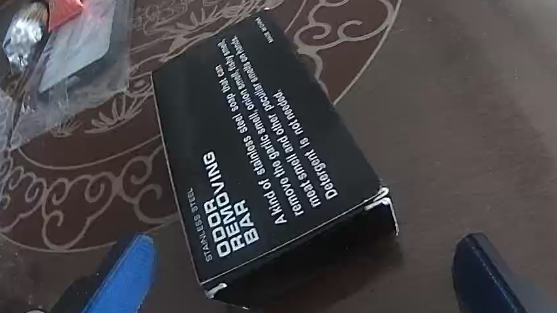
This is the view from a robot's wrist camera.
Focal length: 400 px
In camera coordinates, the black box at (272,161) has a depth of 12 cm.
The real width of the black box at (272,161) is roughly 6 cm.
